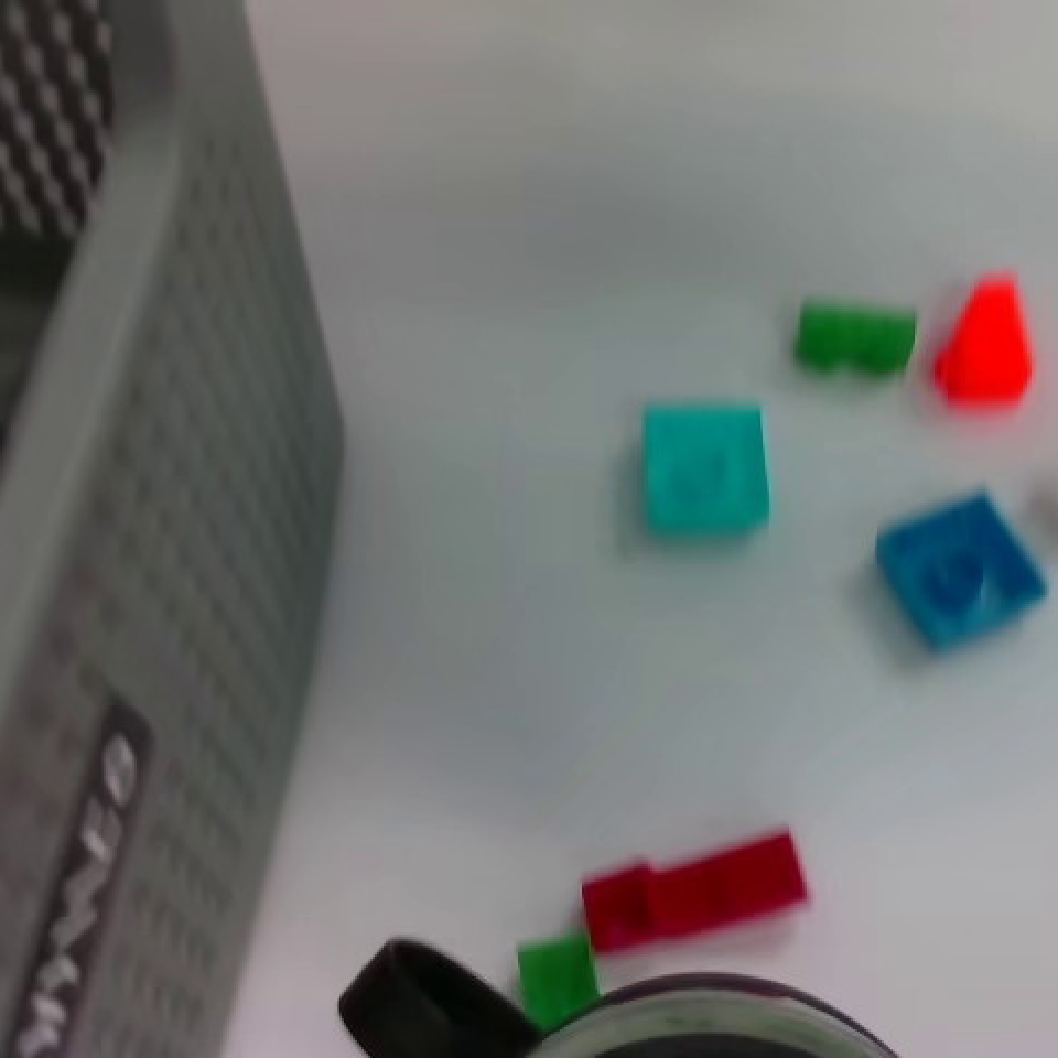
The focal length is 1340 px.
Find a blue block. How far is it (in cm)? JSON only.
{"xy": [962, 574], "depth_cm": 33.4}
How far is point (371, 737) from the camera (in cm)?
32.0
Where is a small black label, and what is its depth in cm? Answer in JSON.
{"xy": [76, 915], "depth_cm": 19.9}
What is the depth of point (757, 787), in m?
0.32
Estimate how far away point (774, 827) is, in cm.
31.2
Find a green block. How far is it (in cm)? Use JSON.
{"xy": [556, 970], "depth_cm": 28.6}
